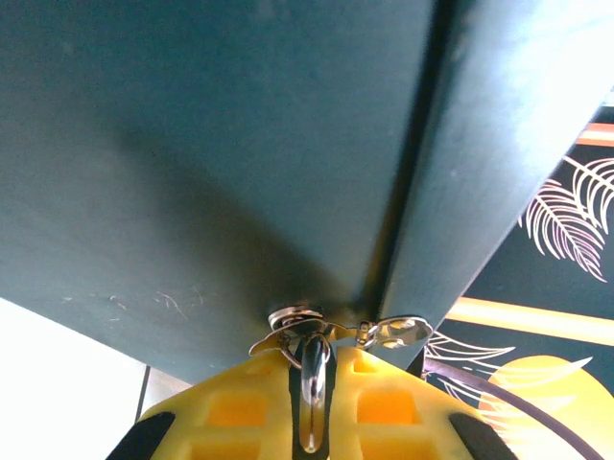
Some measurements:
Could you work out the distance between the metal clasp at (295,321) and the point at (417,392)? (Unit: millimeters) Roughly is fine. Say it as you would aloud. Answer: Twenty-eight millimetres.
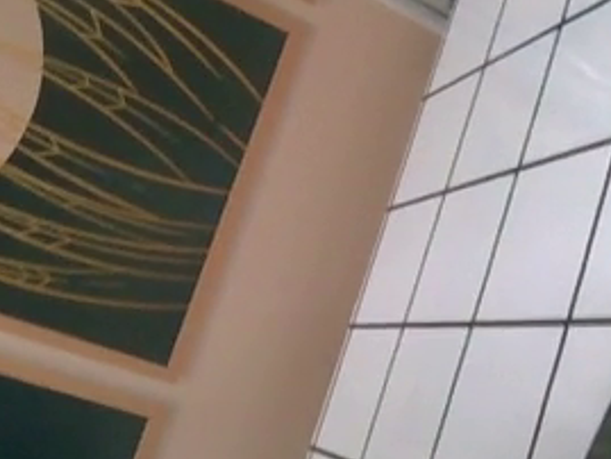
Could you work out the distance between the point at (494,410) and the point at (230,128)? (Unit: millimeters) Roughly is fine. Say it as you would aloud. Answer: Four hundred nine millimetres.
